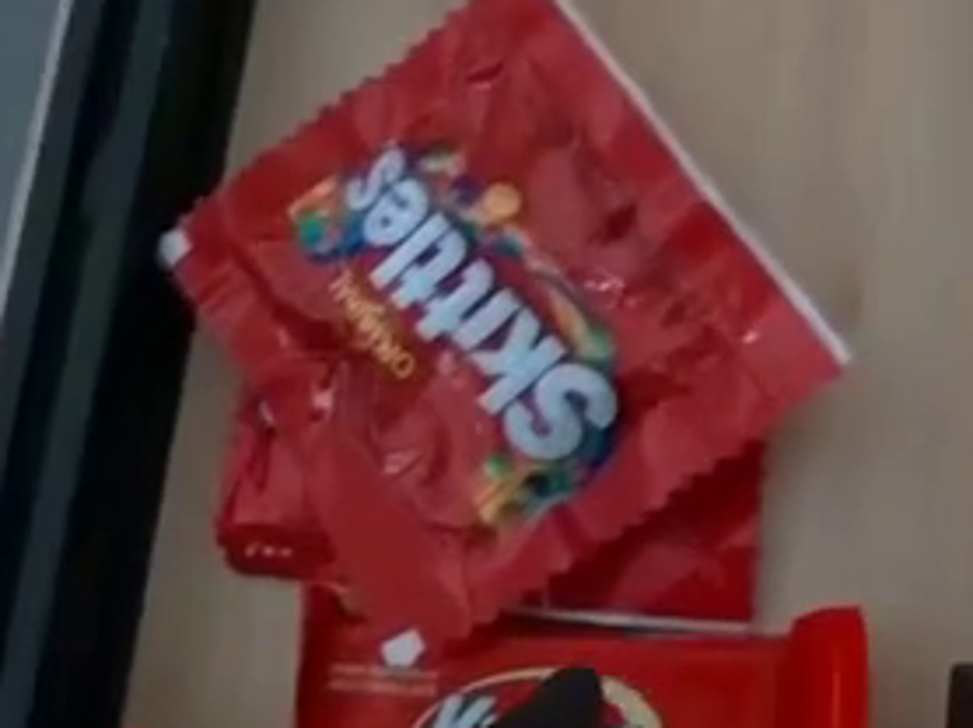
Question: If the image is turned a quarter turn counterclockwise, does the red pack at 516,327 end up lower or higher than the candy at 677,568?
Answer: lower

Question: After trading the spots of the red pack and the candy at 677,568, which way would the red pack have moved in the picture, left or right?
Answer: right

